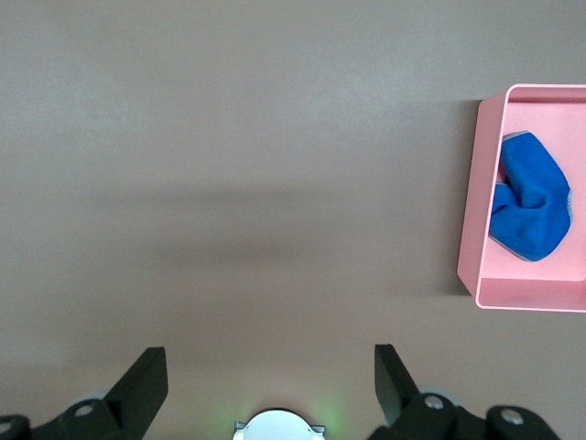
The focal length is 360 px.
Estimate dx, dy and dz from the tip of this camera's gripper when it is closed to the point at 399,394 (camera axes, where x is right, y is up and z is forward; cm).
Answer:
(4.5, 0.4, -5.0)

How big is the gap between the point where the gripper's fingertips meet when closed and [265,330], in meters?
0.54

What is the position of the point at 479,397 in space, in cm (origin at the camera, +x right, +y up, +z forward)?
(35.7, -34.1, 68.1)

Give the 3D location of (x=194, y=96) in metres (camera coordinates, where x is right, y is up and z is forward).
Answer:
(-0.166, 0.206, 0.583)

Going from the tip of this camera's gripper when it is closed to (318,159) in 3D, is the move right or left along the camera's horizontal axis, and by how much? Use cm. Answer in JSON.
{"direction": "right", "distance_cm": 4.9}

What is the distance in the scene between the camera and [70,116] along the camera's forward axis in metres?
0.60

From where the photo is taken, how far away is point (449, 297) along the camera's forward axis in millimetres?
638

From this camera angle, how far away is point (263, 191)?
0.61 metres

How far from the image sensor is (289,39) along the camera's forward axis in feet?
1.82

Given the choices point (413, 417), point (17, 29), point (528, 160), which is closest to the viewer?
point (413, 417)

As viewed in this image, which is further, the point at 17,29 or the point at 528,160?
the point at 17,29

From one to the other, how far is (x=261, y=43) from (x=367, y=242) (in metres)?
0.37

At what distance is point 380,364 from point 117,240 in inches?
24.76

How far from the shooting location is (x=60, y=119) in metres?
0.61

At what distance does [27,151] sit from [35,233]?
0.15 metres

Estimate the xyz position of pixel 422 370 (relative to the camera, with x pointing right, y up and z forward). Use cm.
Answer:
(24.4, -28.6, 67.5)

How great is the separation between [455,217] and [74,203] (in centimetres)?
67.8

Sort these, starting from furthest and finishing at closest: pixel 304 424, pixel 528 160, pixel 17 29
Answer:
1. pixel 304 424
2. pixel 17 29
3. pixel 528 160

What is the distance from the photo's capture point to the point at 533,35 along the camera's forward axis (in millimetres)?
533

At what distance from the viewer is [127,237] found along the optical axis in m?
0.65

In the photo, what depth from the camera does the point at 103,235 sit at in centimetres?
65.1

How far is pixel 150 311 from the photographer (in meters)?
0.68

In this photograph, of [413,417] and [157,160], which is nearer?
[413,417]

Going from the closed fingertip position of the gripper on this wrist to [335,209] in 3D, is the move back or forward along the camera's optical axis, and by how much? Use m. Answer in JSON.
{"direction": "forward", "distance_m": 0.450}

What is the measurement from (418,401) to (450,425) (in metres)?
0.01

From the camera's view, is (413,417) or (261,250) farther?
(261,250)

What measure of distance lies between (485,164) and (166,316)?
0.62m
